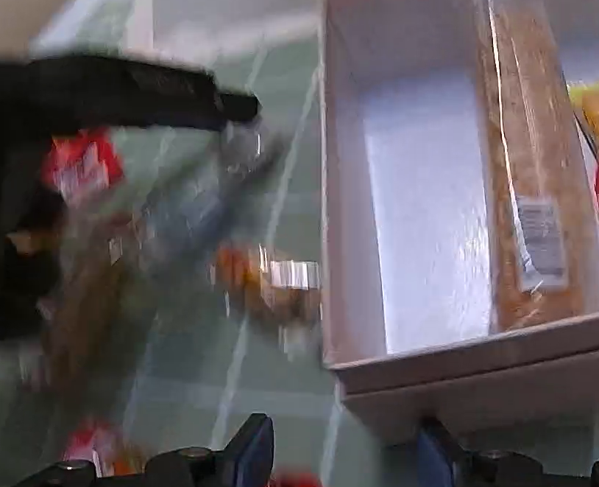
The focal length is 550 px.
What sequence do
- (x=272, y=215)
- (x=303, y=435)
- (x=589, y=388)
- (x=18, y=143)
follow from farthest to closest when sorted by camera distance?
1. (x=272, y=215)
2. (x=303, y=435)
3. (x=18, y=143)
4. (x=589, y=388)

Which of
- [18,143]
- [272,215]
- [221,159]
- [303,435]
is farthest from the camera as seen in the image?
[221,159]

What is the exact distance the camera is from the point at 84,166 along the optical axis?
1.223 ft

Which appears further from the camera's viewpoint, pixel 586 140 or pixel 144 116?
pixel 586 140

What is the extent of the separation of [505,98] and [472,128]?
64 millimetres

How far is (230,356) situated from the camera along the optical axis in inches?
9.48

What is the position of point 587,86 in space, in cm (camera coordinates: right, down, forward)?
(13.4, -7.8, 22.7)

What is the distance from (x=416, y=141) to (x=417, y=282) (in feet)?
0.271

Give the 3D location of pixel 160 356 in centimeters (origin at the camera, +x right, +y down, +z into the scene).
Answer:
(-6.8, 5.4, 25.7)

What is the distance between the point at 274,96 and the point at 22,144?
0.189m

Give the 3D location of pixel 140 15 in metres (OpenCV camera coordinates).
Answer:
(-0.176, -0.251, 0.546)

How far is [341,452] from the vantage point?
19.6 cm

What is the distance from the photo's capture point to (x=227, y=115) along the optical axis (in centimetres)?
22.0

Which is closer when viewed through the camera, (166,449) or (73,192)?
(166,449)

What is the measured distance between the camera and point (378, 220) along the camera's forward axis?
246 millimetres

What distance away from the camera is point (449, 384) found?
0.131 m

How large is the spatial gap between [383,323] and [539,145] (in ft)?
0.298

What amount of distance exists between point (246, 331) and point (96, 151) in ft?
0.695

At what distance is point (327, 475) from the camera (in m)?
0.193

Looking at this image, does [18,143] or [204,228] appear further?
[204,228]

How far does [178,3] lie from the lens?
40.6cm

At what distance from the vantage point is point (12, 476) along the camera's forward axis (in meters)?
0.251
